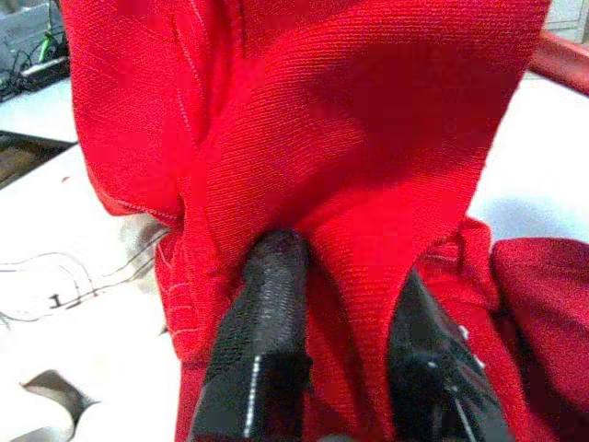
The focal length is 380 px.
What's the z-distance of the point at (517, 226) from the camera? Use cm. 20.7 cm
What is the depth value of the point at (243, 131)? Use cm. 7.6 cm
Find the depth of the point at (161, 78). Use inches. 4.1 in
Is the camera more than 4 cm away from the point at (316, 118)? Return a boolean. true
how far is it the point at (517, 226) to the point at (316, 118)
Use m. 0.181 m
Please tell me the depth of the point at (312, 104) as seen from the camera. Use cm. 7.2 cm
